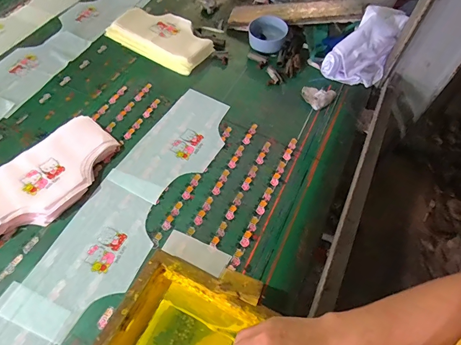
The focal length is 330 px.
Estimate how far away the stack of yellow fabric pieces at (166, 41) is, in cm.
94.3
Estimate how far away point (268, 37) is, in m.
0.924
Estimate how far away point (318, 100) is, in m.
0.821
